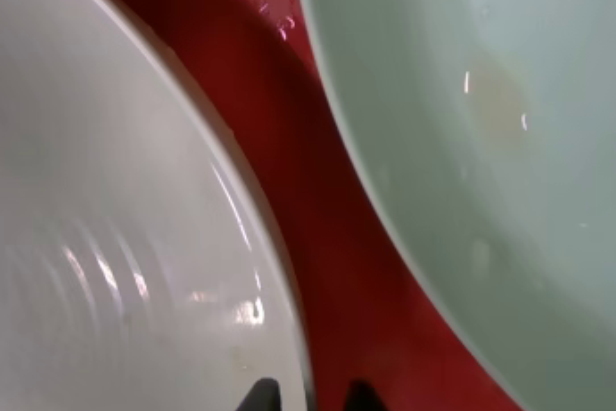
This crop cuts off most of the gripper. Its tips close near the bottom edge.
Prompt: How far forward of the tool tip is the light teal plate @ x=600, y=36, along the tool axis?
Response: 0.5 cm more.

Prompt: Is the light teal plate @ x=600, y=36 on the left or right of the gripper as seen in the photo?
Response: From what I can see, right.

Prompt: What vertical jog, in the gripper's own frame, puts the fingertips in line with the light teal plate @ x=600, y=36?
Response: Shift 5.8 cm up.

